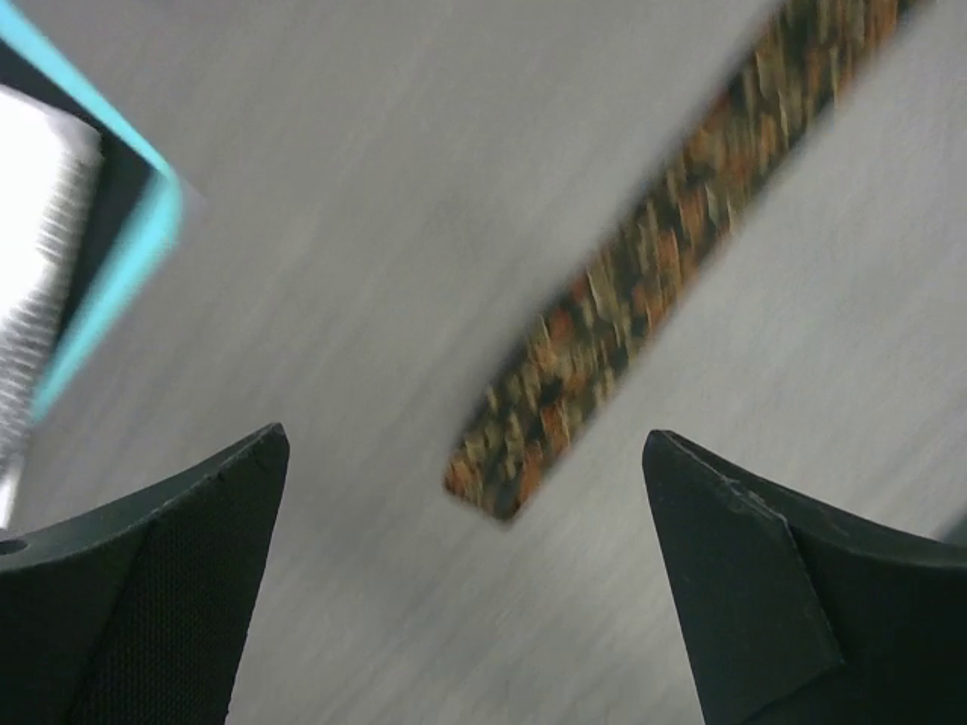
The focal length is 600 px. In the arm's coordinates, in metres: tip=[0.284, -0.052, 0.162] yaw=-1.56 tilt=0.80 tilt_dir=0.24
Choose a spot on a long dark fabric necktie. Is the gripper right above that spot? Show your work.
Long dark fabric necktie: pixel (562, 373)
Where the gripper would land: (539, 374)
Gap right in the image ≈ 0.011 m
Gap up in the image ≈ 0.001 m
Image right, in the arm's axes = (cos(yaw), sin(yaw)) = (cos(-1.56), sin(-1.56)) = (0.011, -1.000)
Image up, in the arm's axes = (-sin(yaw), cos(yaw)) = (1.000, 0.011)
Move = gap right × image right + gap up × image up = 0.011 × (0.011, -1.000) + 0.001 × (1.000, 0.011) = (0.001, -0.011) m
Target = tip + move = (0.284, -0.052) + (0.001, -0.011) = (0.285, -0.063) m
Length of the move = √(0.001² + (-0.011)²) = 0.011 m
Lined up (within 0.02 m)? 0.011 < 0.02, so yes
